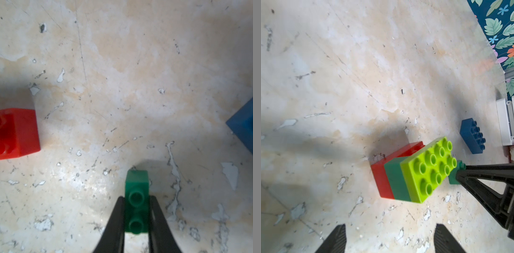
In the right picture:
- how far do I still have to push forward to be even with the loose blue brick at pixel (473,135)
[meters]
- 0.198 m forward.
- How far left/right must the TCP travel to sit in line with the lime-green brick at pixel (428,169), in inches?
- My estimate is 1.2 in right.
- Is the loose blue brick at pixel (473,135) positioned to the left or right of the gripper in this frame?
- right
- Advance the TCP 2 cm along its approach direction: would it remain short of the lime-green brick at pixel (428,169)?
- Yep
